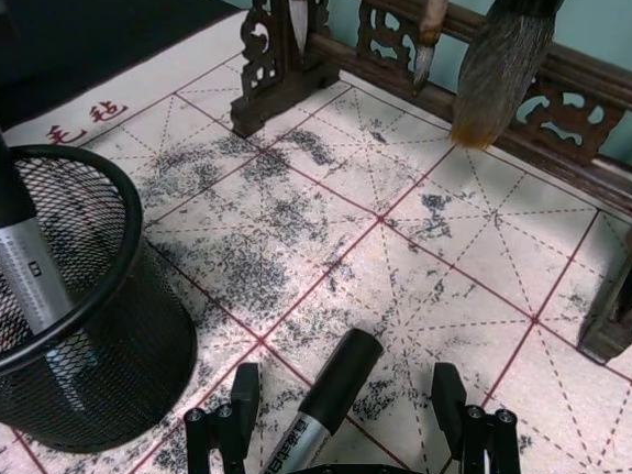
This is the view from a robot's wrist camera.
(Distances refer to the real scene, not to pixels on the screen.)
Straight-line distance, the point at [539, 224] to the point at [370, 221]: 102 mm.
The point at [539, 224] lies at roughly 257 mm from the camera.
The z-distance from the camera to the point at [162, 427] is 191 mm.
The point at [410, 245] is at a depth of 248 mm.
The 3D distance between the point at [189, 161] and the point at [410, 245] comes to 155 mm.
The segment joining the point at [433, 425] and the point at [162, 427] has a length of 120 mm.
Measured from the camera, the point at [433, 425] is 190 mm away.
